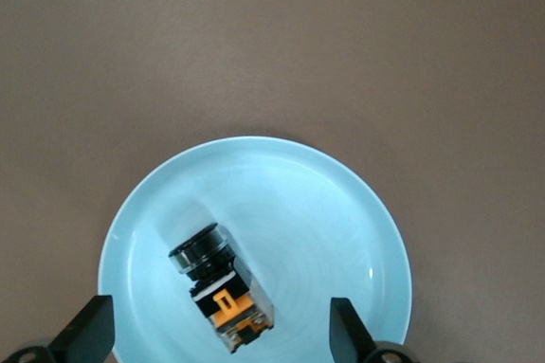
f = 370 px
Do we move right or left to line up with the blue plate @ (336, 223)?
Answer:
right
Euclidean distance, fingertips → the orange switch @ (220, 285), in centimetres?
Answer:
3.7 centimetres
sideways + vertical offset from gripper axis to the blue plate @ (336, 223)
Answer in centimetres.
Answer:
right: 6.7 centimetres, then up: 2.9 centimetres
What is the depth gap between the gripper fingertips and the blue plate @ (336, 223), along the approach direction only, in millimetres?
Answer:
64 millimetres
